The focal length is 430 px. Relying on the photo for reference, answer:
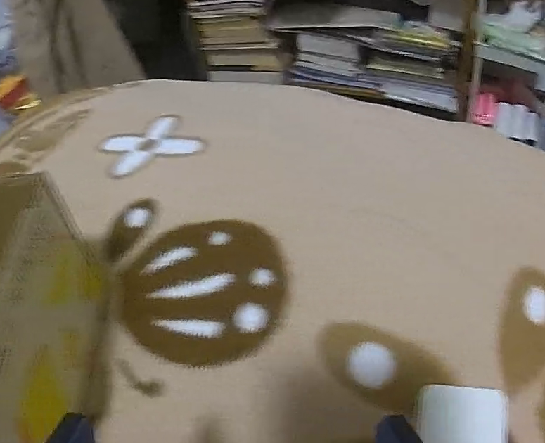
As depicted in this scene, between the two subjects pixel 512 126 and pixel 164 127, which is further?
pixel 512 126

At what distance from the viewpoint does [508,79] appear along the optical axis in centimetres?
97.1

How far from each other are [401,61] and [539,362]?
90.8cm

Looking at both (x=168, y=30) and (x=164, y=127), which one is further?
(x=168, y=30)

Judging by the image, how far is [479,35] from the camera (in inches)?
31.35

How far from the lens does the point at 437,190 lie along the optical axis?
0.317 meters

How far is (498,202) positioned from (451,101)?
2.516 feet

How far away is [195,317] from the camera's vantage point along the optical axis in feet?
0.845

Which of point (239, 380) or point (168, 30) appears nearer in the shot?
point (239, 380)

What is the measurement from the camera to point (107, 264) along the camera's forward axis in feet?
0.964

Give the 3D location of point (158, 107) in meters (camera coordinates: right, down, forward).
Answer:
(-0.119, -0.126, 0.448)

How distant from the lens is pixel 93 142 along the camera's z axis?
41.9 centimetres

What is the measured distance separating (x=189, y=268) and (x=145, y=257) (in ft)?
0.118

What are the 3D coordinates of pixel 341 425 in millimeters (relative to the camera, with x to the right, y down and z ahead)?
(38, 104, 206)

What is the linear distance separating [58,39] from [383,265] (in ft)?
3.474

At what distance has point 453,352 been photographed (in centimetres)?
22.6

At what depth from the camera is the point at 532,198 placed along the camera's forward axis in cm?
30.5
